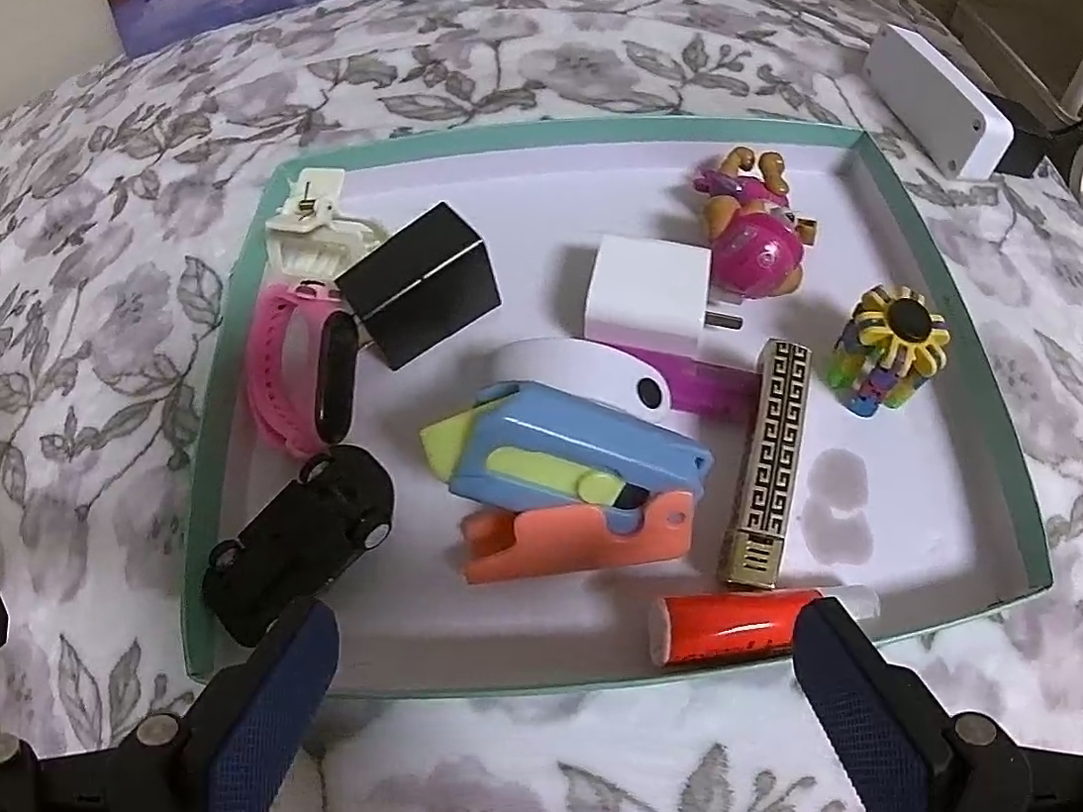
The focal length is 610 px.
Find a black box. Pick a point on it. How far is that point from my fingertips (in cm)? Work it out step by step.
Where the fingertips would meet: at (565, 604), depth ≈ 12.9 cm
Black box: at (428, 281), depth ≈ 20.0 cm
Forward = object depth - fingertip depth = 20.0 - 12.9 = 7.1 cm
Right of the fingertips ≈ -4.6 cm
Down from the fingertips ≈ -9.0 cm
Total distance = √(forward² + right² + down²) = √(7.1² + (-4.6)² + (-9.0)²) = 12.4 cm
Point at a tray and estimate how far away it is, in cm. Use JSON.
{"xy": [950, 518], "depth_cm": 19.7}
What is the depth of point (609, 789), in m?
0.167
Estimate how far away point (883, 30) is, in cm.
28.6
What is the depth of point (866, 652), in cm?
8.6
